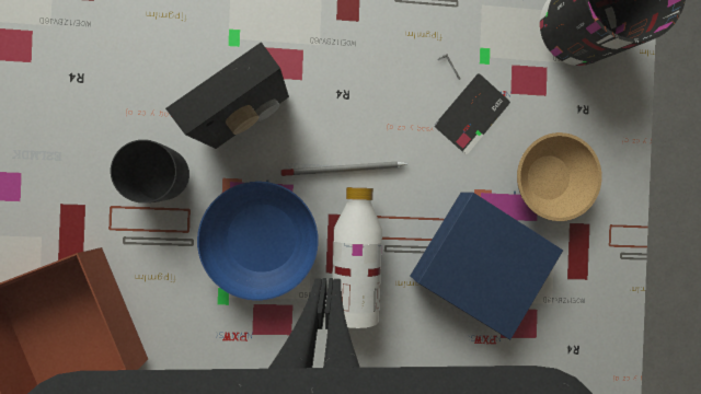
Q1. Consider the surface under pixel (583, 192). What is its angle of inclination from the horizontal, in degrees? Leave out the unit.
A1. 46

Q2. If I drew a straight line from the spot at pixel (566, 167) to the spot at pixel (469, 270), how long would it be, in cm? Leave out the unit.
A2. 18.2

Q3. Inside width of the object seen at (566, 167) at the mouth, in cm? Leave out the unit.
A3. 9.5

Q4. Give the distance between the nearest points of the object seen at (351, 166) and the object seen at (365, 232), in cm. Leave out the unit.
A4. 2.2

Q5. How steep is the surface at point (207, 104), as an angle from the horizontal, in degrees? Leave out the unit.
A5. 0

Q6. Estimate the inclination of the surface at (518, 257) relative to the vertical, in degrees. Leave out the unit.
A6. 90

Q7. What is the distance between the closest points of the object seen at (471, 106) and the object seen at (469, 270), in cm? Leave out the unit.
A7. 4.6

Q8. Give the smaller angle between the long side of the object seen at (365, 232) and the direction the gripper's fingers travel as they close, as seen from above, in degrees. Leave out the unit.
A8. 87

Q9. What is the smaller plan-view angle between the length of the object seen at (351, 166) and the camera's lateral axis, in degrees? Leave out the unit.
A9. 4

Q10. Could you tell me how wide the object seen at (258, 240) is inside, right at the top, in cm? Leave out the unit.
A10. 12.5

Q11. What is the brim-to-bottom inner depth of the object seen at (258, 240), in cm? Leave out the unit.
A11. 2.6

